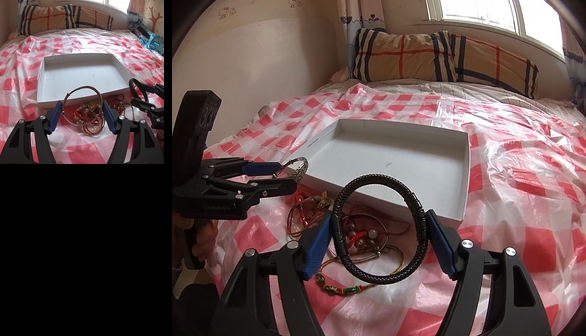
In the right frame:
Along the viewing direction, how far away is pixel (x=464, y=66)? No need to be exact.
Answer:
Its depth is about 64 centimeters.
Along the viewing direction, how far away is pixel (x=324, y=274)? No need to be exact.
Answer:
Its depth is about 13 centimeters.
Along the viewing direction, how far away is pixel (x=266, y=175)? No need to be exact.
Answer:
Its depth is about 18 centimeters.
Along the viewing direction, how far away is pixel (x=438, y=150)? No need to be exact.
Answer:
Its depth is about 27 centimeters.
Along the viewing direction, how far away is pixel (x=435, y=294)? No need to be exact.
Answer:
Its depth is about 10 centimeters.
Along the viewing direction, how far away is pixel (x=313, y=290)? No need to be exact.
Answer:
Its depth is about 11 centimeters.
